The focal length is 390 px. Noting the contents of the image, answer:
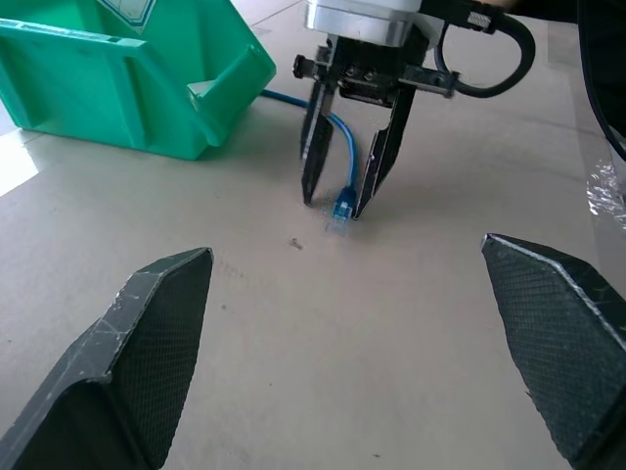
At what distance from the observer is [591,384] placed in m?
0.06

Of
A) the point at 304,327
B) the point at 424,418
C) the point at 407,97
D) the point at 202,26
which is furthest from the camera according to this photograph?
the point at 202,26

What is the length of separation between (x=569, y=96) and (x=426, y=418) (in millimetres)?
365

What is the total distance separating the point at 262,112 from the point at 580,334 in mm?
297

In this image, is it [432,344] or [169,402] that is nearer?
[169,402]

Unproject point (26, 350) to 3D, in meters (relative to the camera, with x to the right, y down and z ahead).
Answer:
(-0.118, 0.047, 0.157)

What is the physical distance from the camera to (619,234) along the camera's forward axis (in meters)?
0.23

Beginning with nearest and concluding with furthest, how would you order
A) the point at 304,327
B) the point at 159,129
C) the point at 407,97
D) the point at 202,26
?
the point at 304,327
the point at 407,97
the point at 159,129
the point at 202,26

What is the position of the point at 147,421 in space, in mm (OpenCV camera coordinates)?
(-28, 32, 65)

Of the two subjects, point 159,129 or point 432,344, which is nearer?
point 432,344

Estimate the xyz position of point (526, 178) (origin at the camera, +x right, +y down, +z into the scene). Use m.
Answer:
(0.148, -0.040, 0.265)

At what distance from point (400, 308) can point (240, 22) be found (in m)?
0.25

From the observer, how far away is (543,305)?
2.97 inches

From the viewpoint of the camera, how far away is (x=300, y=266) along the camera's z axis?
199 mm

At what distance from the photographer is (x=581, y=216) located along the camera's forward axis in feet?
0.78

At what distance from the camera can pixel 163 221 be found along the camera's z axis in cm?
21.9

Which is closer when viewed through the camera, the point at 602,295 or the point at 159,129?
the point at 602,295

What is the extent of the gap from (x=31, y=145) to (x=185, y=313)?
0.27 metres

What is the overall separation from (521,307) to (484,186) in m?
0.19

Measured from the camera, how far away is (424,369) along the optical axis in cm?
15.9

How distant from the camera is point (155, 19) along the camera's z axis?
30.3cm

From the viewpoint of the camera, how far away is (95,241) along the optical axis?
206 millimetres

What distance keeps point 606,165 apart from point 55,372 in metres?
0.35
